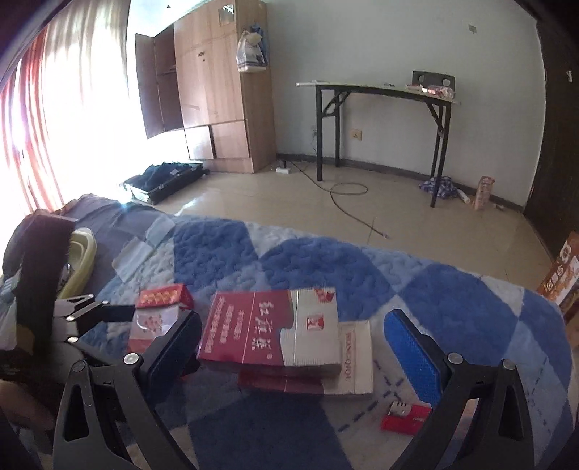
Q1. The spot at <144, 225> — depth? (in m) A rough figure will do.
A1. About 0.30 m.

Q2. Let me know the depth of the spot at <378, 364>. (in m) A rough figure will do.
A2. The spot at <378, 364> sits about 0.13 m away.

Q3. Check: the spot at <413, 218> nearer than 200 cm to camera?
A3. Yes

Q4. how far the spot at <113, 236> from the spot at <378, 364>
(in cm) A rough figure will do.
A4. It's about 43 cm.

